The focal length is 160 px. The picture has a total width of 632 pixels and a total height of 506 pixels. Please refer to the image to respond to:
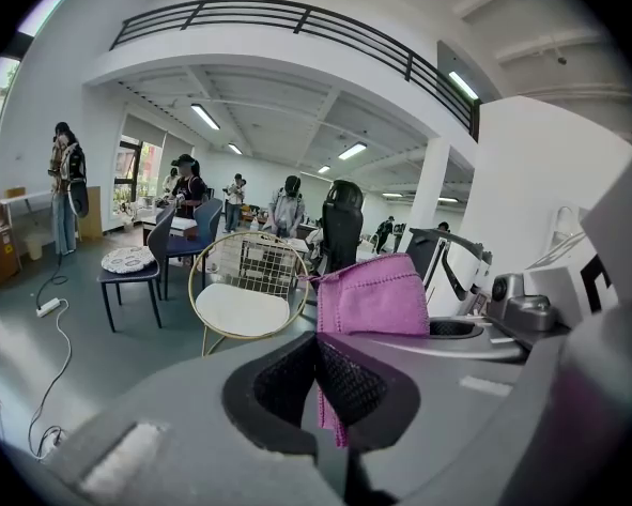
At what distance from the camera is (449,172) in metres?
2.715

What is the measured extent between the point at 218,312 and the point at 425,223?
233.9 cm

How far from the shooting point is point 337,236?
1.100 m

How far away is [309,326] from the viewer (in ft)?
4.206

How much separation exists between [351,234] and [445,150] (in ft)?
6.982

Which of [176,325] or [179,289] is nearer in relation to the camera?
[176,325]

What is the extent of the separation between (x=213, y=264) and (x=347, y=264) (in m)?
1.678

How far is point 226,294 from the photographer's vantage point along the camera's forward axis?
0.680 meters

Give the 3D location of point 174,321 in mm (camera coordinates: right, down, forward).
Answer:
(-982, 477, 854)

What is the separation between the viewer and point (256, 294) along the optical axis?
768 mm

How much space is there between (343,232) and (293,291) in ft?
3.434

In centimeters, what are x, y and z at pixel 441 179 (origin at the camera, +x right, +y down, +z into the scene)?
(166.8, -98.6, 174.1)

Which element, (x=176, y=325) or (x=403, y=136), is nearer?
(x=176, y=325)

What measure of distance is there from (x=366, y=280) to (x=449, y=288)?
150.2 cm

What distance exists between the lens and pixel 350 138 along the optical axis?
120.60 inches

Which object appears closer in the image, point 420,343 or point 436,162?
point 420,343

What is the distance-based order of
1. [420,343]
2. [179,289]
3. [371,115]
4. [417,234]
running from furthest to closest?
1. [371,115]
2. [417,234]
3. [179,289]
4. [420,343]

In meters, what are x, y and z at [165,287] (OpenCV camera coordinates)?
(-1.175, 0.265, 0.967)

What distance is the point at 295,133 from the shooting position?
3.297 metres

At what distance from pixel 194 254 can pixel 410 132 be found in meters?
3.377

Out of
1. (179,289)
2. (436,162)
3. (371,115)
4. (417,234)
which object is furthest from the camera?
(371,115)

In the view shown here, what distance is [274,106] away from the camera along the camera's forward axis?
2138mm

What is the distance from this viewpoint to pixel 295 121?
275.7 centimetres
